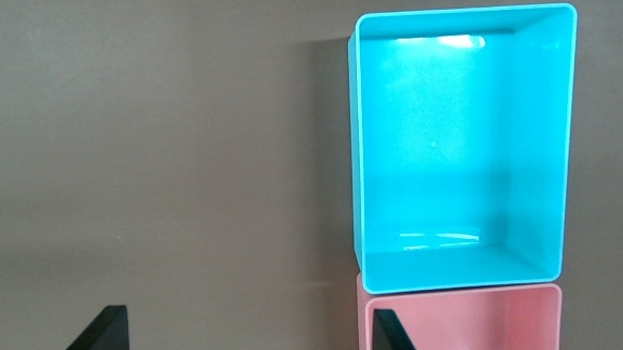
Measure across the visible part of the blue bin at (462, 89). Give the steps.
Physical span ~ 32.0 cm
Edge pixels: (461, 9), (470, 286)
Span in the image = sqrt((470 - 461)**2 + (286 - 9)**2) = 277 px
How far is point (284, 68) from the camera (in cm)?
53.9
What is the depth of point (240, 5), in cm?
52.4
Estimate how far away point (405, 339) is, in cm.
12.5
